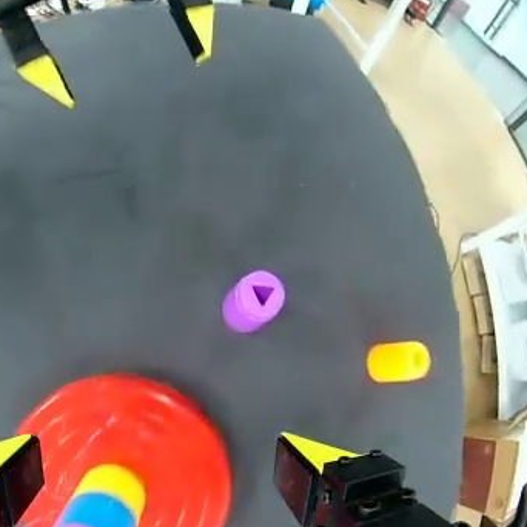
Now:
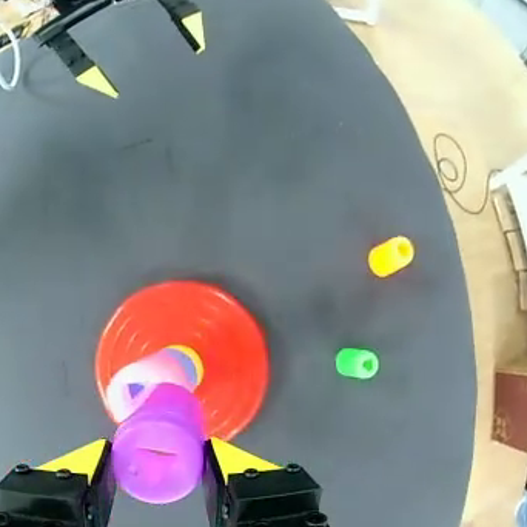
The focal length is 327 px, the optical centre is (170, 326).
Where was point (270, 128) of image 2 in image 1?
[267, 177]
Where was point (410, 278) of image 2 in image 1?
[410, 381]
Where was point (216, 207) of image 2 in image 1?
[185, 275]
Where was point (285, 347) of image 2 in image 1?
[254, 466]
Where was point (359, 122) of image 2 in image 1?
[373, 184]
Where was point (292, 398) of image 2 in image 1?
[254, 523]
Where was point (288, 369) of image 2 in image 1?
[255, 491]
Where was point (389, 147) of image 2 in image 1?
[402, 218]
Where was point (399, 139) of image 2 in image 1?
[414, 210]
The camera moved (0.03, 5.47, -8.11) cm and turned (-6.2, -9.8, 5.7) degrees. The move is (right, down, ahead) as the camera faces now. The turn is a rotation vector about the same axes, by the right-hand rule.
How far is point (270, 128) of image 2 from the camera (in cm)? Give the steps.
In image 1: (267, 177)
Lens distortion: too large to triangulate
Estimated depth ≈ 31.0 cm
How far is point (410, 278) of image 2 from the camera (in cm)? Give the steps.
In image 1: (410, 381)
Lens distortion: too large to triangulate
Estimated depth ≈ 27.7 cm
